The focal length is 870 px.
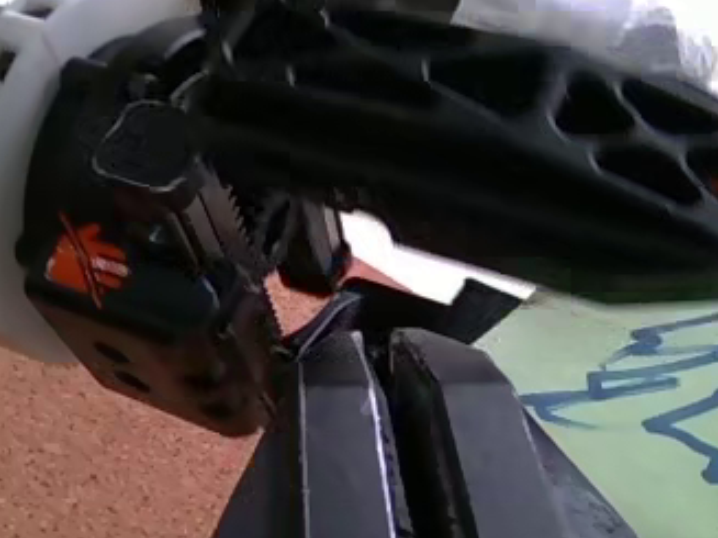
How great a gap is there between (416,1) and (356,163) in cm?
6.2

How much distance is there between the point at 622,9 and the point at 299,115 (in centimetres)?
31.7

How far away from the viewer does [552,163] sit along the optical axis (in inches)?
3.40

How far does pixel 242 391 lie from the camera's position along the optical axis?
0.394 feet

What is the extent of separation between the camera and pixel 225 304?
0.109 meters

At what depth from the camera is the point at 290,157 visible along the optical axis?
0.108m

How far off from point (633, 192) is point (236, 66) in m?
0.056

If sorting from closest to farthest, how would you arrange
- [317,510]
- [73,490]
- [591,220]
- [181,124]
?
[317,510]
[591,220]
[181,124]
[73,490]

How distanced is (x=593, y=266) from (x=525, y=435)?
0.023 meters

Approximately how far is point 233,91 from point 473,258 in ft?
0.128

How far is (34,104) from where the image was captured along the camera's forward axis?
0.118 metres

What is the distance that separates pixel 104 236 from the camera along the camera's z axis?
113 millimetres

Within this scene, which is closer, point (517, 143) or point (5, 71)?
point (517, 143)

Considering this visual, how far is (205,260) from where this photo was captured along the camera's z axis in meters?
0.112

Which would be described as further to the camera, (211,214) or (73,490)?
(73,490)

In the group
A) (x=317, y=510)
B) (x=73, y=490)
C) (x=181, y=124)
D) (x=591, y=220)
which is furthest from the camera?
(x=73, y=490)

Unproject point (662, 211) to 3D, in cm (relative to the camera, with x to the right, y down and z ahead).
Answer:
(2.8, -0.5, 8.4)

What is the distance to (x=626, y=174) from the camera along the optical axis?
9.0cm

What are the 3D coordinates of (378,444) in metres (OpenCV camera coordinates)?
(0.002, 0.014, 0.070)

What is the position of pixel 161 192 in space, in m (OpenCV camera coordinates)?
(-0.024, -0.009, 0.104)

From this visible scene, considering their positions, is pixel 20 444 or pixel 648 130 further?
pixel 20 444

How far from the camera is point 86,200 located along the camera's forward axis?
113 millimetres
